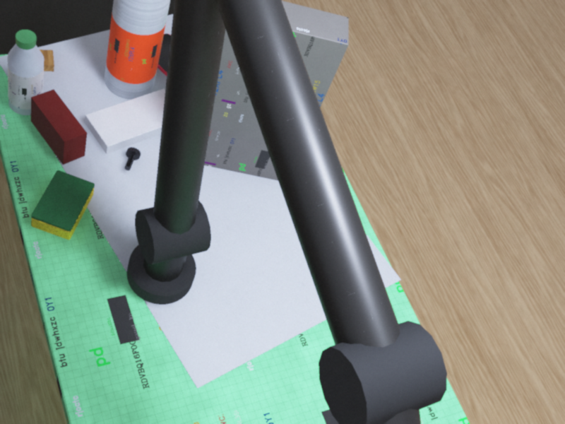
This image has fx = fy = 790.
how far away is the block located at x=58, y=126 from the camera in this shot
(Unit: feet) Roughly is fine. Answer: It's about 4 feet away.
how far away is the sponge located at x=62, y=205 from the camera in this shot
(Unit: feet) Roughly is fine. Answer: It's about 4 feet away.
how far away is the surface at x=227, y=367 from the camera in this shot
(Unit: feet) Roughly is fine. Answer: It's about 4 feet away.
